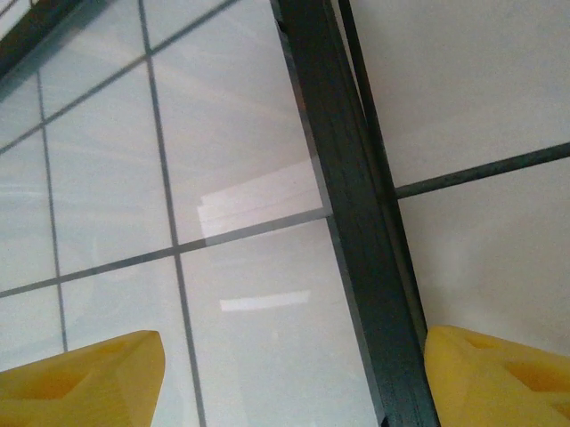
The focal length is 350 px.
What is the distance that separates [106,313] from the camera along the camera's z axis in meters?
0.187

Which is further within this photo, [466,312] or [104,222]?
[104,222]

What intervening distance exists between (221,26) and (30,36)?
0.477ft

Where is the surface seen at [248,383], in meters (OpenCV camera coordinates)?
(-0.015, 0.068, 0.142)

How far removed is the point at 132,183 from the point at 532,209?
169 millimetres

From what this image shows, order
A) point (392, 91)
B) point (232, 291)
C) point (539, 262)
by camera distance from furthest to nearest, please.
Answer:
1. point (232, 291)
2. point (392, 91)
3. point (539, 262)

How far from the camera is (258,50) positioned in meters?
0.144

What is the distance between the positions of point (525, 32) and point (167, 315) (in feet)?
0.563

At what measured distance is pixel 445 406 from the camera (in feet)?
0.270

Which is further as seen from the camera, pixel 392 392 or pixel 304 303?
pixel 304 303

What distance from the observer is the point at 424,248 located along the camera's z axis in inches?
4.39

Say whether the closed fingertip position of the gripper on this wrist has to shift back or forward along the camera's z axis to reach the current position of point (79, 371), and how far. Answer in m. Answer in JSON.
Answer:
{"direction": "back", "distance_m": 0.023}

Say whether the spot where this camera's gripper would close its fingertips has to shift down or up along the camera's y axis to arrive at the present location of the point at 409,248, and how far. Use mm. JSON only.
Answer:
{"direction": "up", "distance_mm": 24}

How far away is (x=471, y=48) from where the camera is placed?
0.106 metres

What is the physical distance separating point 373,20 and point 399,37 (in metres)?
0.012

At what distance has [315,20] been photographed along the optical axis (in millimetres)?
122

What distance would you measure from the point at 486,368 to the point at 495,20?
9.8 centimetres

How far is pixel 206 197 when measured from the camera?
6.11 inches

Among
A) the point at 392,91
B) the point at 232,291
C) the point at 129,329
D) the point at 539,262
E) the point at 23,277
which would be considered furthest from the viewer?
the point at 23,277

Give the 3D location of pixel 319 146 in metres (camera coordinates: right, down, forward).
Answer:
(0.012, -0.024, 0.119)

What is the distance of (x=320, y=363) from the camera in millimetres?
127

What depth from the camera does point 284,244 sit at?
5.35 inches

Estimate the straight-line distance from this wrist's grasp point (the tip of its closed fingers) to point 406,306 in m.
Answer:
0.036

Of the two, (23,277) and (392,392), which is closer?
(392,392)

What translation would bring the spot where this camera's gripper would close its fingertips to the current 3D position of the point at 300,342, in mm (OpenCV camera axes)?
(4, 13, 38)

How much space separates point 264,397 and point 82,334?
0.399ft

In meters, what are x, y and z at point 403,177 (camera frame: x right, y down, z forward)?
(0.039, -0.013, 0.115)
